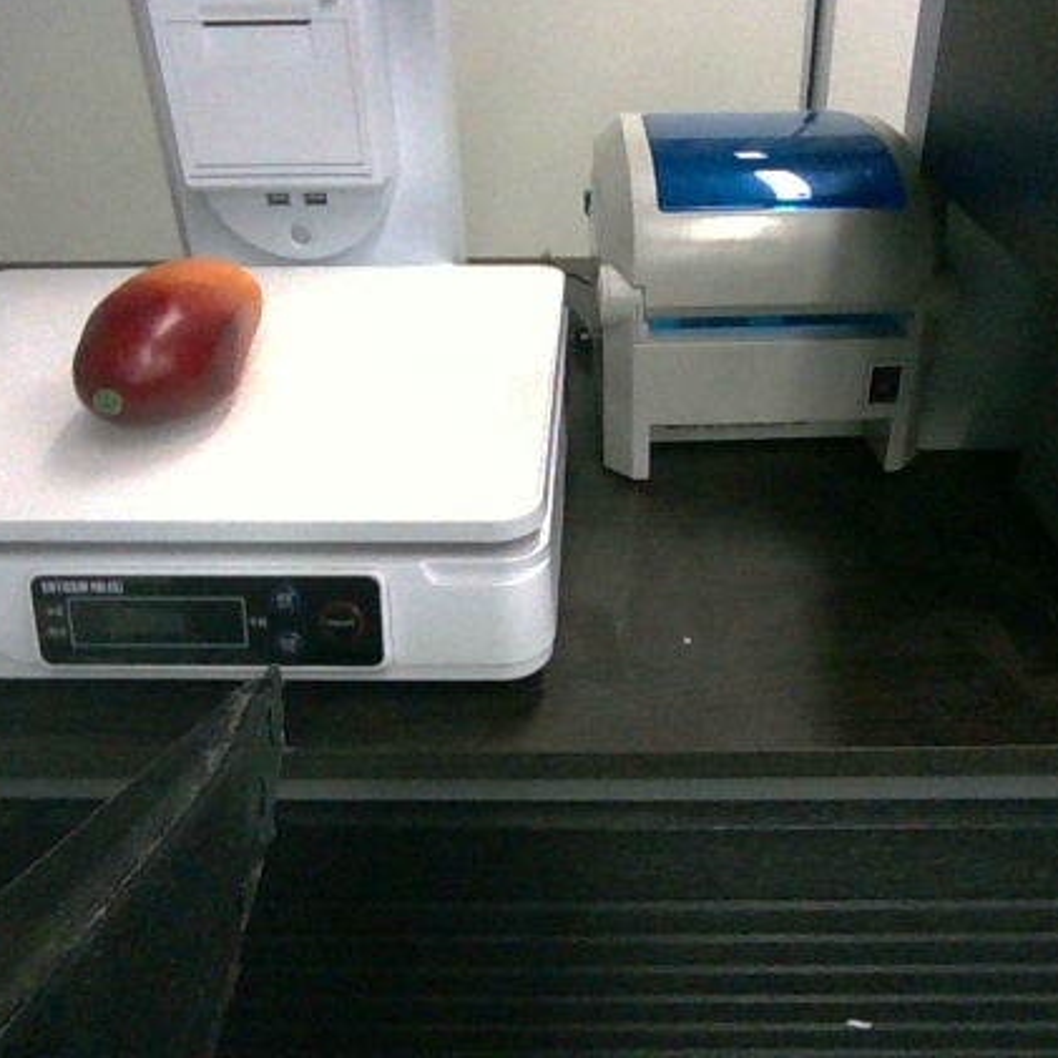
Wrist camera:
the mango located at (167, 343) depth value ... 398 mm
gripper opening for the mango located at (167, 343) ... 68 mm
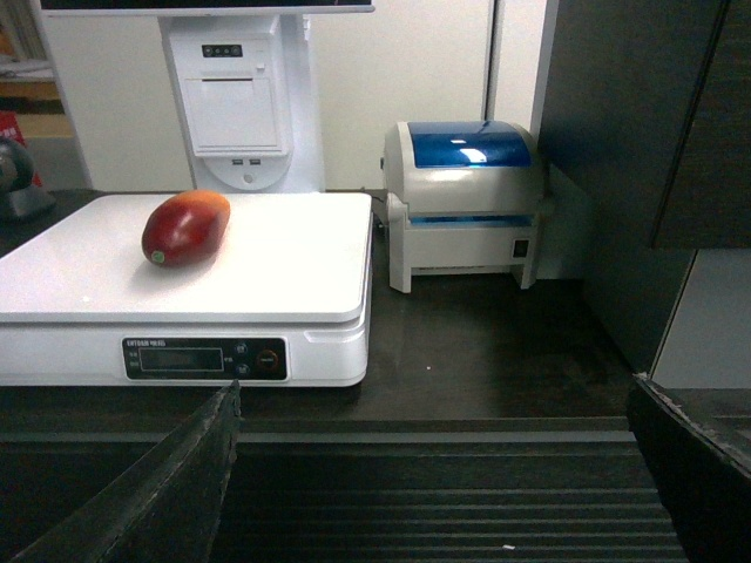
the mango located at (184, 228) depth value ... 398 mm
